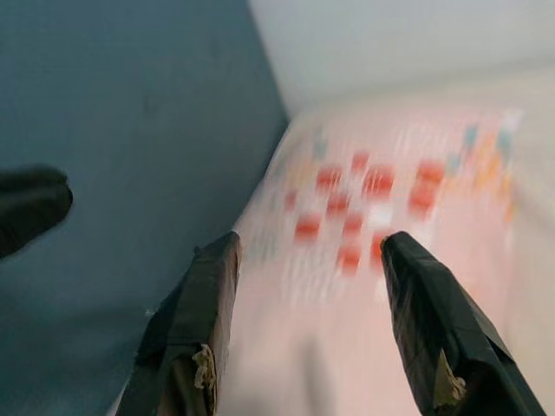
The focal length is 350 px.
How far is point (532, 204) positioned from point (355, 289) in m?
0.33

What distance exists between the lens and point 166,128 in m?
0.49

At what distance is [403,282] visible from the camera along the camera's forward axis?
8.7cm

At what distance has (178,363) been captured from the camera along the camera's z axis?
0.06 metres

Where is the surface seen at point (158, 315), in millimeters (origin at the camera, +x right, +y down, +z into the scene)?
(-25, 23, 73)

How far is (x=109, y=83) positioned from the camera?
15.93 inches

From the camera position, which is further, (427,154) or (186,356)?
(427,154)

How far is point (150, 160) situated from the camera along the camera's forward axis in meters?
0.46

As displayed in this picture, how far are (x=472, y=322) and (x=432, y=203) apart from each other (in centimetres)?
29.6

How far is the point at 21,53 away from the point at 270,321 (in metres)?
0.33

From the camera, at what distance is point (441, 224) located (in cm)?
32.5

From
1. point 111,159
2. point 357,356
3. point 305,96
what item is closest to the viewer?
point 357,356

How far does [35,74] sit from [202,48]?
29.5 cm

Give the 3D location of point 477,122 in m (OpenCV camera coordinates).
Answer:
(0.246, -0.101, 0.433)

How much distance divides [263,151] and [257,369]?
0.56 meters

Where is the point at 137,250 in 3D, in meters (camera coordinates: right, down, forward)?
(-0.172, 0.057, 0.431)

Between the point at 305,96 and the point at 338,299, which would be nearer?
the point at 338,299

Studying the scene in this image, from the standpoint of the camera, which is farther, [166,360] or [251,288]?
[251,288]

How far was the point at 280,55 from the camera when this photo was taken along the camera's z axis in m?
0.84

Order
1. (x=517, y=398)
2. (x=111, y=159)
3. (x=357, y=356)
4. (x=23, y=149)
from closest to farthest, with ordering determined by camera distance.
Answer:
(x=517, y=398) < (x=357, y=356) < (x=23, y=149) < (x=111, y=159)

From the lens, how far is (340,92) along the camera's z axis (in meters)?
0.86

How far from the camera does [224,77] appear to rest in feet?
2.07

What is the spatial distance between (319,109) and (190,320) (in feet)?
2.79
